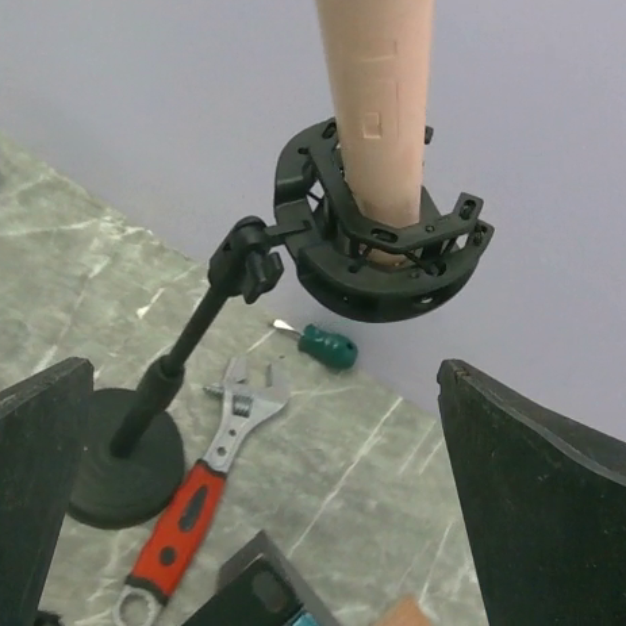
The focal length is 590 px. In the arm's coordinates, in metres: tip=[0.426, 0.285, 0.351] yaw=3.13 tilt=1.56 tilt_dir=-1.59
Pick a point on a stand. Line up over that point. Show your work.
Stand: at (133, 467)
Going straight down, the gripper lands at: (65, 619)
Gap right in the image ≈ 0.024 m
Gap up in the image ≈ 0.102 m
Image right, in the arm's axes = (cos(yaw), sin(yaw)) = (cos(3.13), sin(3.13)) = (-1.000, 0.012)
Image up, in the arm's axes = (-sin(yaw), cos(yaw)) = (-0.012, -1.000)
Move = gap right * image right + gap up * image up = 0.024 * (-1.000, 0.012) + 0.102 * (-0.012, -1.000) = (-0.025, -0.102) m
Goal = tip + move = (0.426, 0.285) + (-0.025, -0.102) = (0.401, 0.183) m
Distance to move = sqrt((-0.025)^2 + (-0.102)^2) = 0.105 m
Already lined up (within 0.02 m)? 0.105 >= 0.02, so no
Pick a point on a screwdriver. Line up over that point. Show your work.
Screwdriver: at (323, 345)
Going straight down, the gripper lands at: (65, 619)
Gap right in the image ≈ 0.189 m
Gap up in the image ≈ 0.259 m
Image right, in the arm's axes = (cos(yaw), sin(yaw)) = (cos(3.13), sin(3.13)) = (-1.000, 0.012)
Image up, in the arm's axes = (-sin(yaw), cos(yaw)) = (-0.012, -1.000)
Move = gap right * image right + gap up * image up = 0.189 * (-1.000, 0.012) + 0.259 * (-0.012, -1.000) = (-0.192, -0.257) m
Goal = tip + move = (0.426, 0.285) + (-0.192, -0.257) = (0.234, 0.028) m
Distance to move = sqrt((-0.192)^2 + (-0.257)^2) = 0.321 m
Already lined up (within 0.02 m)? 0.321 >= 0.02, so no
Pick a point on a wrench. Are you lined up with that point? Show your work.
Wrench: at (252, 403)
Going straight down, the gripper lands at: (65, 619)
Gap right in the image ≈ 0.120 m
Gap up in the image ≈ 0.183 m
Image right, in the arm's axes = (cos(yaw), sin(yaw)) = (cos(3.13), sin(3.13)) = (-1.000, 0.012)
Image up, in the arm's axes = (-sin(yaw), cos(yaw)) = (-0.012, -1.000)
Move = gap right * image right + gap up * image up = 0.120 * (-1.000, 0.012) + 0.183 * (-0.012, -1.000) = (-0.122, -0.182) m
Goal = tip + move = (0.426, 0.285) + (-0.122, -0.182) = (0.304, 0.103) m
Distance to move = sqrt((-0.122)^2 + (-0.182)^2) = 0.219 m
Lined up (within 0.02 m)? 0.219 >= 0.02, so no
